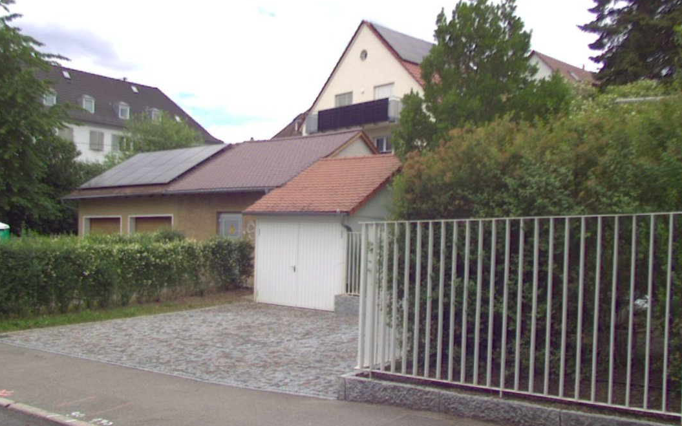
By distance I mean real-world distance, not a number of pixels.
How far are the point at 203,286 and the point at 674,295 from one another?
13778mm

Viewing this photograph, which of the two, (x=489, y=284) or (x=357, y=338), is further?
(x=357, y=338)

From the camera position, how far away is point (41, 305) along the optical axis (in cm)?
1337

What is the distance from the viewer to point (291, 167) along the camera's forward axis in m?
19.2

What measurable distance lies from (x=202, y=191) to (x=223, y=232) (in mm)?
2669

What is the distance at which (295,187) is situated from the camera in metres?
17.6

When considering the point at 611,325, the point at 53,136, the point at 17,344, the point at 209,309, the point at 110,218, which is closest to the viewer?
the point at 611,325

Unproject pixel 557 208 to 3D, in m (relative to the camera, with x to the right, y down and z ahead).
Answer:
(1.71, -0.03, 5.30)

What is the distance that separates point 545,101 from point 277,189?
713 centimetres

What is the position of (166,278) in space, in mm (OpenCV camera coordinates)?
(-4456, 1605, 16037)

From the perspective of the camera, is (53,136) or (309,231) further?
(53,136)

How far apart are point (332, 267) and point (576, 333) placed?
1022 centimetres

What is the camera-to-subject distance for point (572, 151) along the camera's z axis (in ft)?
18.2

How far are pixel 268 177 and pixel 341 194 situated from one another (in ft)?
11.9

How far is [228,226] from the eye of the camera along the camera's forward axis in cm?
2017

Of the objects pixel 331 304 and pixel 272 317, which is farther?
pixel 331 304

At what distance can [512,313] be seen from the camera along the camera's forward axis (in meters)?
5.82

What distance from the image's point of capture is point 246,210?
19.6m

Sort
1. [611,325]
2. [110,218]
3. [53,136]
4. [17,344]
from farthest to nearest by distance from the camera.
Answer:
[53,136]
[110,218]
[17,344]
[611,325]

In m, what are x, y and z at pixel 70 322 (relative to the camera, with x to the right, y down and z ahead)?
(-5.55, 2.18, 12.72)

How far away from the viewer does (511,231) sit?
18.6 ft

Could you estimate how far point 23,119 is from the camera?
27.2m

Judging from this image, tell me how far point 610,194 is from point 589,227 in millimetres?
303
